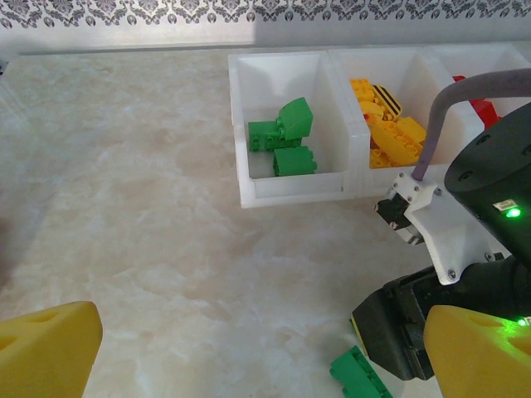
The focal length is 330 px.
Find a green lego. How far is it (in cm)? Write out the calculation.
Location: (290, 161)
Edge pixels: (273, 163), (312, 159)
Apparent size = sqrt((312 - 273)**2 + (163 - 159)**2) = 39 px
Actual size ~ 4.3 cm
Depth = focal length * actual size / apparent size = 330 * 4.3 / 39 = 36.4 cm
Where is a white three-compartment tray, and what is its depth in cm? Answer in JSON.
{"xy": [266, 80], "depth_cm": 40.8}
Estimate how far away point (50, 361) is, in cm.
7.3
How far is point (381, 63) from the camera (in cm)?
40.5
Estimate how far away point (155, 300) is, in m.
0.304
